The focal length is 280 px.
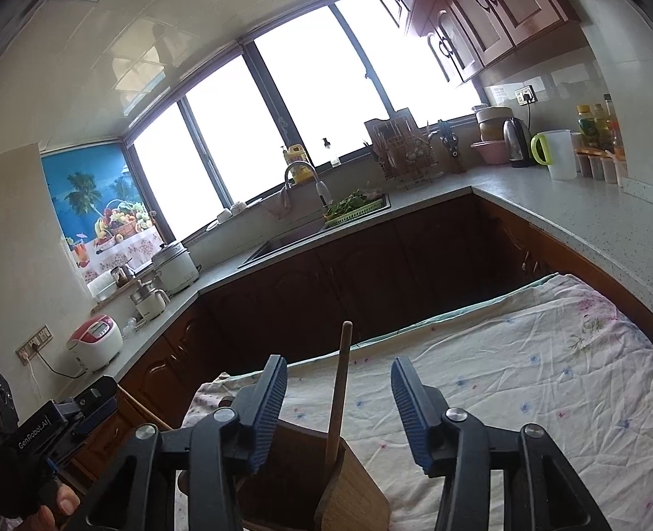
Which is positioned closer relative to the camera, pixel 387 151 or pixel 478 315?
pixel 478 315

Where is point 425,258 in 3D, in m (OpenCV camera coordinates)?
(0.418, -0.036, 1.125)

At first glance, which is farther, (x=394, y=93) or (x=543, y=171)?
(x=394, y=93)

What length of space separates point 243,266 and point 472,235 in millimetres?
1086

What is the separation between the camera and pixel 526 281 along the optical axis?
67.2cm

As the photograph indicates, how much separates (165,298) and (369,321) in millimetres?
1138

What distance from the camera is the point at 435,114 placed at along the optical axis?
1512 mm

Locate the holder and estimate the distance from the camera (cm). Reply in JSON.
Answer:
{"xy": [329, 489], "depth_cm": 12.4}

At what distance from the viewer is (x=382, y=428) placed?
0.953ft

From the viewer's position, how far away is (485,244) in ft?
3.404

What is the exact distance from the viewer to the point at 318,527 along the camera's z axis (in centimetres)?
10.2

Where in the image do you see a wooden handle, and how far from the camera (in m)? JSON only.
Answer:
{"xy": [338, 391], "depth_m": 0.129}

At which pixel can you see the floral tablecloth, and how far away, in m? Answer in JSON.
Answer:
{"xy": [532, 386], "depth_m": 0.234}

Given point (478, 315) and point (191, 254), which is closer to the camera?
point (478, 315)

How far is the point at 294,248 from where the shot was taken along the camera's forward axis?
3.979ft

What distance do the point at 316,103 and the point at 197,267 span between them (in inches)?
57.24

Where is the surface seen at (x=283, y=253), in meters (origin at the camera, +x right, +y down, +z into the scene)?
(-0.189, -0.054, 1.228)

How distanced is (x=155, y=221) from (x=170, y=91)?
1118 millimetres

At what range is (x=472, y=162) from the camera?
1.304 m

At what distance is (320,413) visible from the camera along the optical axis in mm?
356
